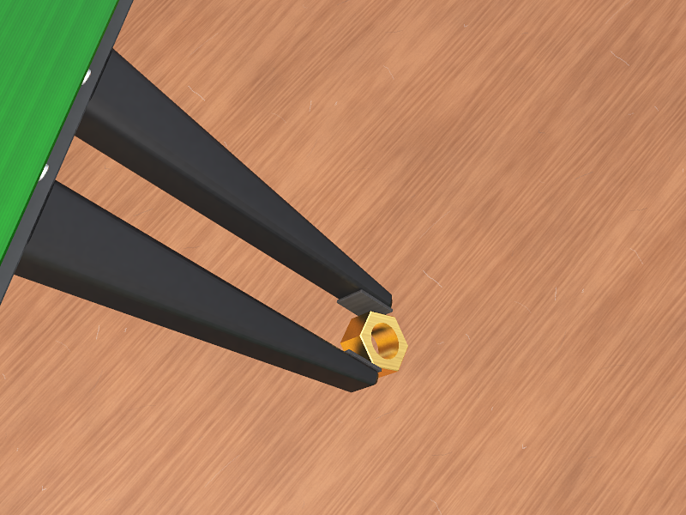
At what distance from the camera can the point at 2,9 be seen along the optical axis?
10.20 inches

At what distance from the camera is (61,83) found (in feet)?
0.87

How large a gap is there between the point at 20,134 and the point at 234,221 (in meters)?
0.08

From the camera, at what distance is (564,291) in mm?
526

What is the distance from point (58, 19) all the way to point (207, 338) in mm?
99

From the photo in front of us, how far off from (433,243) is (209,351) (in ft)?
0.43

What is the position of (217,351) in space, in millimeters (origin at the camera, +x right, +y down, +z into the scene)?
(-65, 49, 519)

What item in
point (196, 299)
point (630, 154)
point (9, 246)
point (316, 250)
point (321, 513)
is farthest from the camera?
point (630, 154)

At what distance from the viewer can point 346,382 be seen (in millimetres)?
321

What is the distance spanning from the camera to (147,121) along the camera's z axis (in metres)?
0.29

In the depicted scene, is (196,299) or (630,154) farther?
(630,154)

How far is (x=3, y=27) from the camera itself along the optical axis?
258 mm

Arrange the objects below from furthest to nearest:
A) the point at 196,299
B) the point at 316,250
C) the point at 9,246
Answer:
1. the point at 316,250
2. the point at 196,299
3. the point at 9,246

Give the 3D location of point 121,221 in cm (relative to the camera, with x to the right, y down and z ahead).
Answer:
(-6.1, -1.0, 27.4)

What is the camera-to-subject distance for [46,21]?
26.7cm

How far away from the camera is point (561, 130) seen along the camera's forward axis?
0.56 m

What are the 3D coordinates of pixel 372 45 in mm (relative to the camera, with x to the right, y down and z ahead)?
(17, -122, 573)

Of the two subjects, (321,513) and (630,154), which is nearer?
(321,513)

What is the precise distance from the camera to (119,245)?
0.27 m

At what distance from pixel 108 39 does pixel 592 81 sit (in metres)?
0.35

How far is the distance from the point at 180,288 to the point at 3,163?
6.1 cm

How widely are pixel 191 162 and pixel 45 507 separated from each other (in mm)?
271

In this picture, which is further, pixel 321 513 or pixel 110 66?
pixel 321 513
